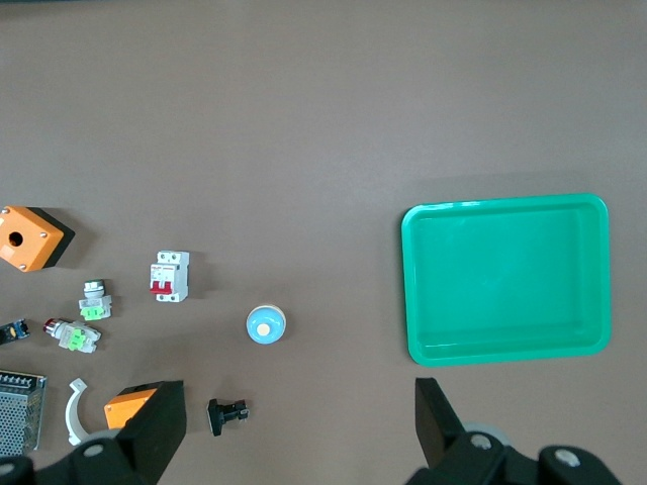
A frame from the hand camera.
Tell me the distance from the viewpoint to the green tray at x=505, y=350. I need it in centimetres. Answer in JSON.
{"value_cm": 64.6}
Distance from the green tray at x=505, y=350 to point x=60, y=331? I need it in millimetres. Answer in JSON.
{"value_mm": 731}
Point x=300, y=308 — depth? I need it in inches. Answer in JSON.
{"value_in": 25.9}
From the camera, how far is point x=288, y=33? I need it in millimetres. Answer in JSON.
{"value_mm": 626}
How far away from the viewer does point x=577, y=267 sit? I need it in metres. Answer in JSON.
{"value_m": 0.655}
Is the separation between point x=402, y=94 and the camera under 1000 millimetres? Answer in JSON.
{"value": true}
